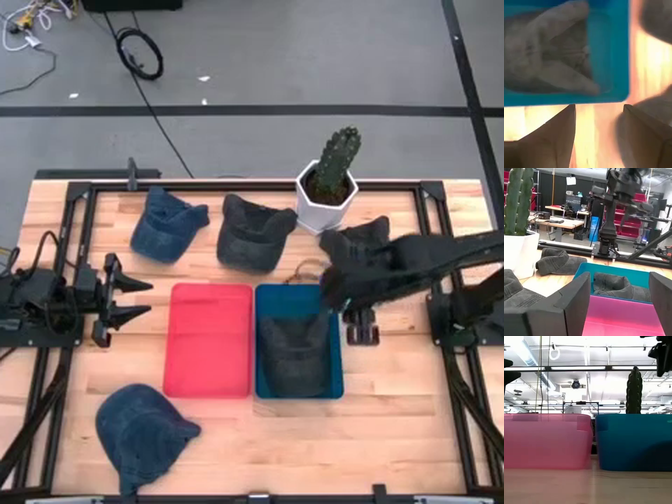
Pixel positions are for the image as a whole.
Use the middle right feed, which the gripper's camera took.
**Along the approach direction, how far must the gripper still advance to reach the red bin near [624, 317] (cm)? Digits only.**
18.8

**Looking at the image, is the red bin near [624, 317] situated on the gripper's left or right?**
right

